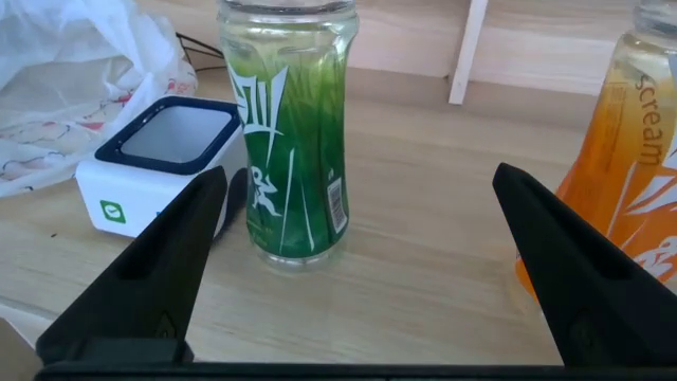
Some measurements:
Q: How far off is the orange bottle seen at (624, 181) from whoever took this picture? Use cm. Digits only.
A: 14.2
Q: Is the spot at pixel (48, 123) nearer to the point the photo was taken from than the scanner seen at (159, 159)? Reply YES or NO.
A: NO
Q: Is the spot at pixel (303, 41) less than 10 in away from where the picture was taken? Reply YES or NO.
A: YES
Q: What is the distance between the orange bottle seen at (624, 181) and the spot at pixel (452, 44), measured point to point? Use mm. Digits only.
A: 432
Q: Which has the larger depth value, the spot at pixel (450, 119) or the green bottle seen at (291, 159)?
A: spot at pixel (450, 119)
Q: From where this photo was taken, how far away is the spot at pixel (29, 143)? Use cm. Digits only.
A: 37.4
